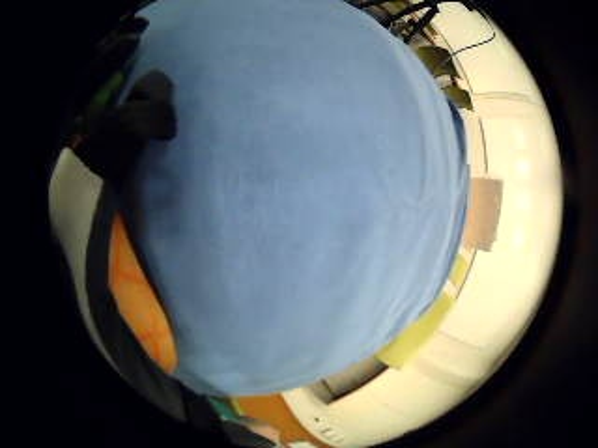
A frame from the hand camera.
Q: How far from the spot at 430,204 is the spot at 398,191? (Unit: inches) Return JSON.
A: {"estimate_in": 2.3}
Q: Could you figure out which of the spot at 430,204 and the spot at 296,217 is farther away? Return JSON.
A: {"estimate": "spot at 430,204"}
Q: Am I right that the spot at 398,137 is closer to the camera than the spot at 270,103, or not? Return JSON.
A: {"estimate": false}
